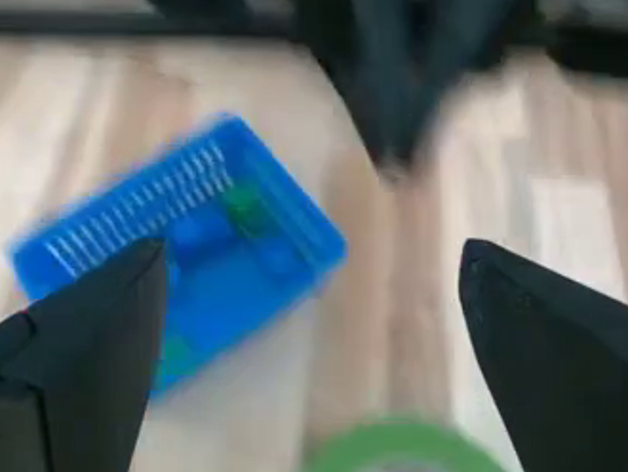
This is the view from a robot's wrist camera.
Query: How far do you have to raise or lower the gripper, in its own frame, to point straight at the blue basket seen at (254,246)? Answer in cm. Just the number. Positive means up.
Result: -13
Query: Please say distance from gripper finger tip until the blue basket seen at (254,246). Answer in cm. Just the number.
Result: 28
